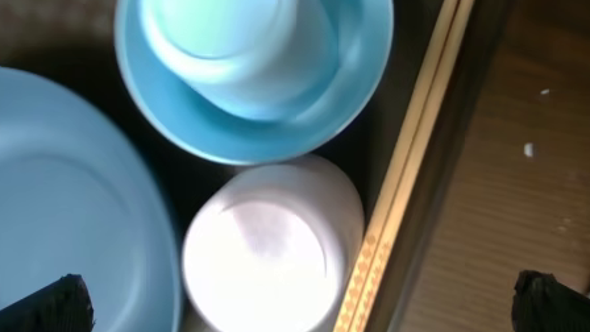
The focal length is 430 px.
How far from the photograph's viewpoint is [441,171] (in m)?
0.22

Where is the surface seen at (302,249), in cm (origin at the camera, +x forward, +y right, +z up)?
(14.3, 0.2, -2.8)

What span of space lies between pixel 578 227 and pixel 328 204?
0.14 metres

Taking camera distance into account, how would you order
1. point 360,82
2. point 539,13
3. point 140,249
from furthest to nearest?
point 140,249 → point 539,13 → point 360,82

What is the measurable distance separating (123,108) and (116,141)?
0.03 m

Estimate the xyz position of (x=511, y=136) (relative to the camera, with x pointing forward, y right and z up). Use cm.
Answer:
(21.5, 10.9, 1.5)

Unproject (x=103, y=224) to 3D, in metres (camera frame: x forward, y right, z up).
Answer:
(0.241, -0.108, -0.033)

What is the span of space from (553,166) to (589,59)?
55 millimetres

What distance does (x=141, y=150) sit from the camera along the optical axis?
9.37 inches

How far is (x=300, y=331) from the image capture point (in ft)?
0.47

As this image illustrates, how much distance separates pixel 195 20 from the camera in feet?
0.47

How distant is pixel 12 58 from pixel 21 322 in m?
0.23

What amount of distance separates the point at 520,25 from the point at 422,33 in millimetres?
49

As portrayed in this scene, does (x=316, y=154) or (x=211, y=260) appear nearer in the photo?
(x=211, y=260)

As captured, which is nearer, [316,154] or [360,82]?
[360,82]

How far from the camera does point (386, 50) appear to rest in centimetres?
17.5

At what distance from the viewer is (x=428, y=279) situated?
222mm

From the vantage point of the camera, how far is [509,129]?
21.5 centimetres

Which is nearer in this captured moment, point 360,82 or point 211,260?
point 211,260

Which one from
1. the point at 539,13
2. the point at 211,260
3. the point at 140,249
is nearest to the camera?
the point at 211,260

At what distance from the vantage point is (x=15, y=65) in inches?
9.70

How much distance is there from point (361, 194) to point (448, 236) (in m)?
0.05

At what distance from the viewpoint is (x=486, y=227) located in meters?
0.22
